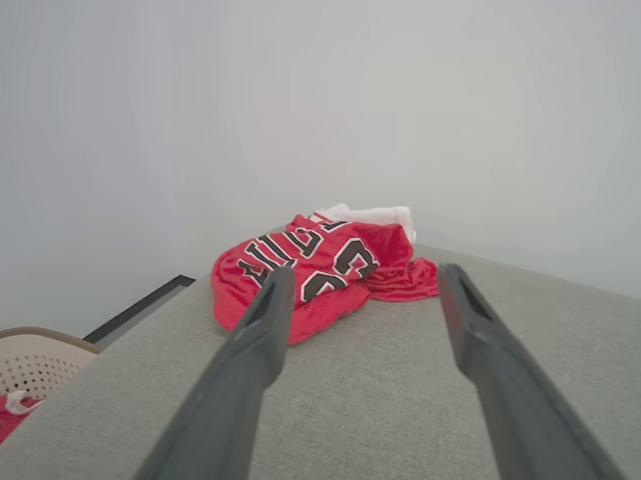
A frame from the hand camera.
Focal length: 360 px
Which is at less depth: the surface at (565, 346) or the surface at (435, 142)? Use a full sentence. Of the surface at (565, 346) and the surface at (435, 142), the one in front from the camera's view is the surface at (565, 346).
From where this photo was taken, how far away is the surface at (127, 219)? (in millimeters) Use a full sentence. The surface at (127, 219) is at a depth of 822 mm.
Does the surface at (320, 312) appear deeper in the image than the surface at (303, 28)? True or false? False
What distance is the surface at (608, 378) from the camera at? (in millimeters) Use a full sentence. In this image, the depth of the surface at (608, 378) is roughly 290 mm.
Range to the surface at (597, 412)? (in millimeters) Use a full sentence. The surface at (597, 412) is at a depth of 261 mm.
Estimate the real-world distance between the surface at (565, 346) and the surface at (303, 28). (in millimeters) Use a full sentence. As the crow flies, the surface at (565, 346) to the surface at (303, 28) is 617 mm.
